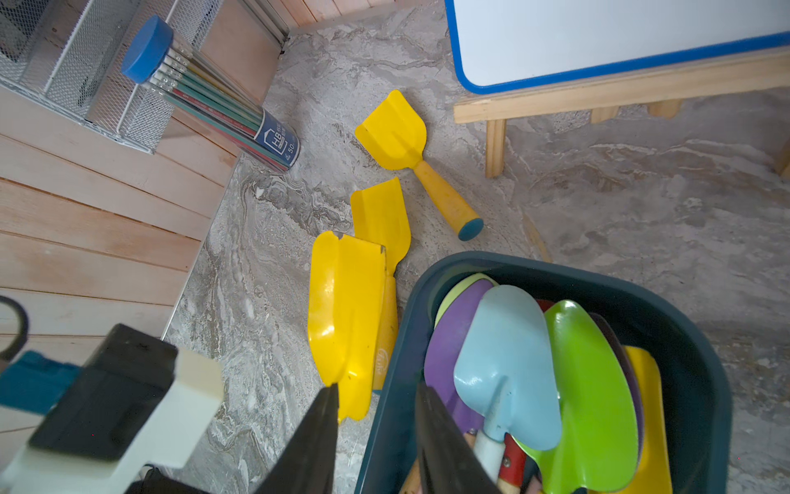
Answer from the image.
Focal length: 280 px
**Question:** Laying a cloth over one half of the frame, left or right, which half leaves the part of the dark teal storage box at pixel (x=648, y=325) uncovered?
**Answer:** left

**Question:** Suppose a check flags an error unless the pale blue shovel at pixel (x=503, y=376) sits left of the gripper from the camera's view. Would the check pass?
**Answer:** no

